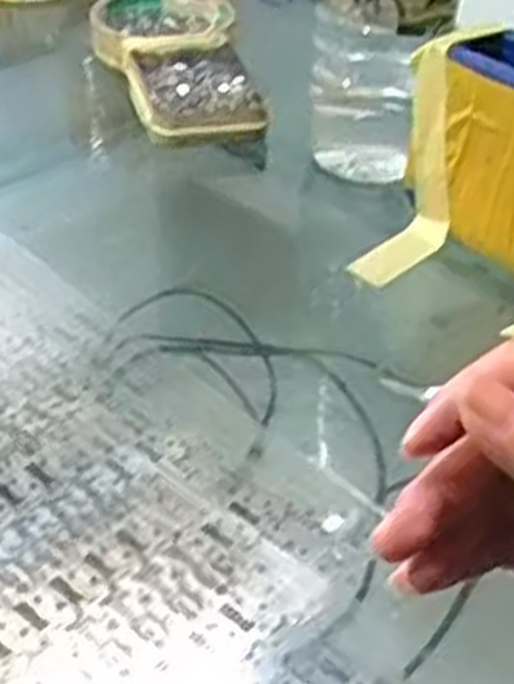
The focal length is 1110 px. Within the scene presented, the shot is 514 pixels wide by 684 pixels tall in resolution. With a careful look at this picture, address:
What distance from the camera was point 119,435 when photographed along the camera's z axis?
1.255 ft

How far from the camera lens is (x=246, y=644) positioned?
0.312m

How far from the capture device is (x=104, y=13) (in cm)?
68.5

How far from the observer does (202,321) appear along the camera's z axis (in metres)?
0.664

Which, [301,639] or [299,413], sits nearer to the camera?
[301,639]

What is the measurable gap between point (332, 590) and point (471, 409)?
3.05 inches

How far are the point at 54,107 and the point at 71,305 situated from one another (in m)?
0.471

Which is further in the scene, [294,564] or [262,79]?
[262,79]

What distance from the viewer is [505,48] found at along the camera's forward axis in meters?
0.481

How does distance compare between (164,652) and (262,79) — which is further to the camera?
(262,79)

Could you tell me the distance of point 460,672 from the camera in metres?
0.443

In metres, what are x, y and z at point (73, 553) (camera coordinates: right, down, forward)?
(-0.055, 0.064, 0.339)

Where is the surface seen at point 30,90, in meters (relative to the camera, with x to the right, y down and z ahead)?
(-0.176, -0.195, 0.859)

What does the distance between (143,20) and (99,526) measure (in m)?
0.427

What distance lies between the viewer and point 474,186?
47.4 cm

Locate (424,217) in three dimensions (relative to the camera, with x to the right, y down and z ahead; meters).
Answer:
(0.077, -0.057, 0.505)

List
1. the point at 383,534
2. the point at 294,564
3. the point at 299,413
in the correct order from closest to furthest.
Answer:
the point at 383,534 < the point at 294,564 < the point at 299,413

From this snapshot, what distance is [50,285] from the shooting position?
45.5 cm

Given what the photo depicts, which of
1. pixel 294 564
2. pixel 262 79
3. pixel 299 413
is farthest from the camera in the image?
pixel 262 79

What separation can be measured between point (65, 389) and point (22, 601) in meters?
0.097

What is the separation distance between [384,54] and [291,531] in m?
0.284

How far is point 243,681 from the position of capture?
30.2 cm

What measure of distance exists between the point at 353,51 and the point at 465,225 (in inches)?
3.87
